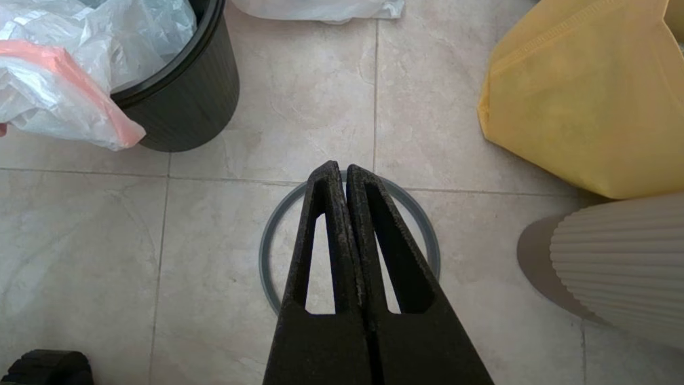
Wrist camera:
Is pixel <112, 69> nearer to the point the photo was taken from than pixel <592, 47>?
yes
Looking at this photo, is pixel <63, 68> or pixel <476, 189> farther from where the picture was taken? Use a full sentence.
Of pixel <63, 68> and pixel <476, 189>, the camera is farther from pixel <476, 189>.
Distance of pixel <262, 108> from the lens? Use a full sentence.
Pixel <262, 108> appears at a camera distance of 62.6 cm.
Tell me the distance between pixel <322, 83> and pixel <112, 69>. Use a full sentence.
Measured point to point, pixel <322, 83> and pixel <112, 69> are 32.9 cm apart.
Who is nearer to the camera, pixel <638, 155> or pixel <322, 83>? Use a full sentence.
Of pixel <638, 155> and pixel <322, 83>, the camera is closer to pixel <638, 155>.
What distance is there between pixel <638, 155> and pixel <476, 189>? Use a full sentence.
The 3D distance between pixel <638, 155> and pixel <476, 189> comes to 21.1 cm.
